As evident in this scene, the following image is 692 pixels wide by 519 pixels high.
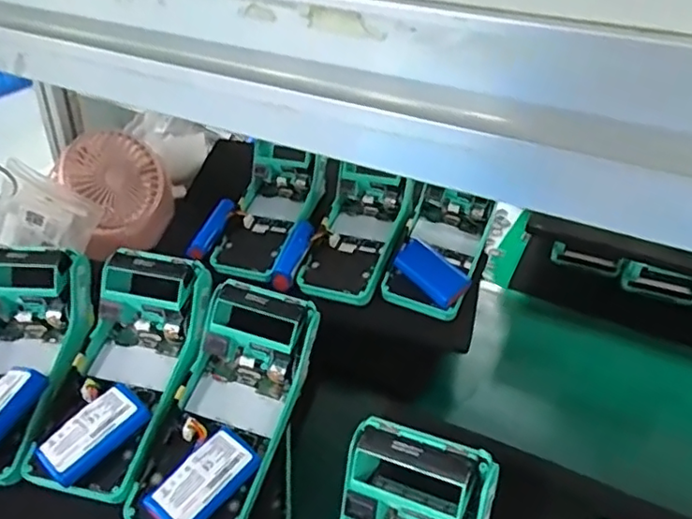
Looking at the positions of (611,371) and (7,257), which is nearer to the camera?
(7,257)

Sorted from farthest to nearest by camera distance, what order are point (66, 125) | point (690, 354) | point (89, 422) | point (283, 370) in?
point (66, 125) > point (690, 354) > point (283, 370) > point (89, 422)

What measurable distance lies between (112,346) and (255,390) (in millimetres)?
118

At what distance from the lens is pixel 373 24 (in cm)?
13.6

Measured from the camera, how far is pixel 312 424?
54.0cm

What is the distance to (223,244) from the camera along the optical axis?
636 mm

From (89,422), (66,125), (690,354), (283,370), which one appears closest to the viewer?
(89,422)

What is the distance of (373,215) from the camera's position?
2.138 ft

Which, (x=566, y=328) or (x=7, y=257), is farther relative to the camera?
(x=566, y=328)

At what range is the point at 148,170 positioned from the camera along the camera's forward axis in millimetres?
722

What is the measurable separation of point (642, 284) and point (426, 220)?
0.26 metres

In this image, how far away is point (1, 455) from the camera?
389mm

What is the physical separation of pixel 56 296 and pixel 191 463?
0.572 ft

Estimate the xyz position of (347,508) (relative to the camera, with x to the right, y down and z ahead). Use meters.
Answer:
(0.001, 0.136, 0.333)

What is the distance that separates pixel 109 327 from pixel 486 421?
0.35m

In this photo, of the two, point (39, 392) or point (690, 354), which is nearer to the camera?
point (39, 392)

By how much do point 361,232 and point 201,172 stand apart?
0.24 metres

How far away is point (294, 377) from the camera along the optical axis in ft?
1.41

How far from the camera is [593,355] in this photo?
2.119ft

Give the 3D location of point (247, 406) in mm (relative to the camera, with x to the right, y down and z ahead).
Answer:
(-71, 105, 435)

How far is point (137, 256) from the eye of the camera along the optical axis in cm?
44.9

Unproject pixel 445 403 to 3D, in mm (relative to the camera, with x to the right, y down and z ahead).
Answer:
(90, 131, 556)

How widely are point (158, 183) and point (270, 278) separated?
217mm
